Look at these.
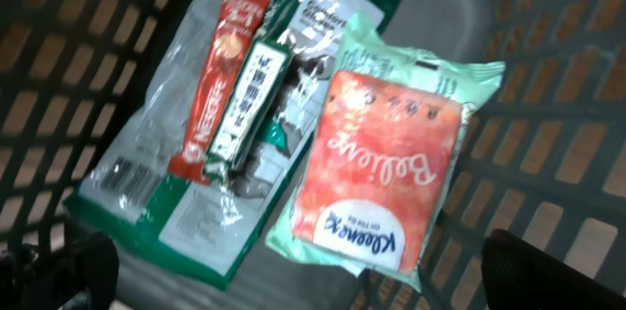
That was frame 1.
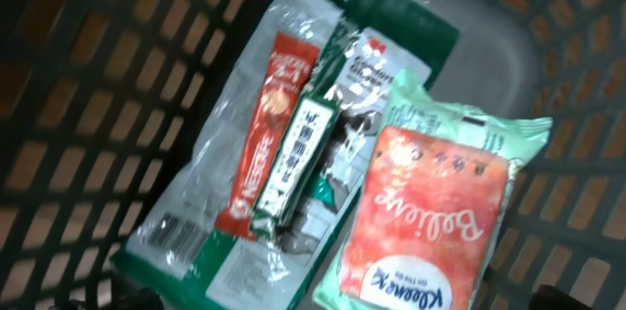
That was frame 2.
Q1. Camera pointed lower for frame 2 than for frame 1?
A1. no

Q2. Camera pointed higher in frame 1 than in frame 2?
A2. no

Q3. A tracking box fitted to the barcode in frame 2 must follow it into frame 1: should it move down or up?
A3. up

